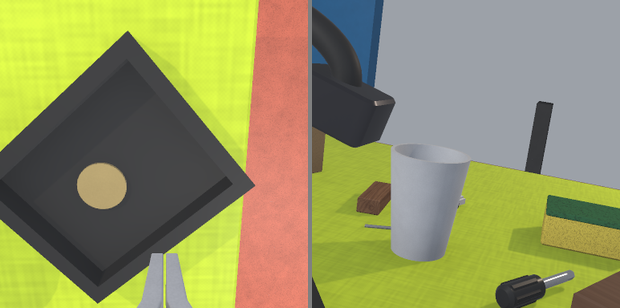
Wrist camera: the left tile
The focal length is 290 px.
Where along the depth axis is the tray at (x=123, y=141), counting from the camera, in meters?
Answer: 0.142 m.
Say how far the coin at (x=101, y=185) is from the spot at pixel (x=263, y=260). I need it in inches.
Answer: 51.0 in.
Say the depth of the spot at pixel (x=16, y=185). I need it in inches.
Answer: 5.9 in.
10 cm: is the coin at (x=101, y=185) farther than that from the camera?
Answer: Yes.
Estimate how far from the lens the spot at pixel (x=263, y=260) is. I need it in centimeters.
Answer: 124.5 cm.
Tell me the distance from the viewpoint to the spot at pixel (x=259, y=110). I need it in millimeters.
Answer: 1064 mm.
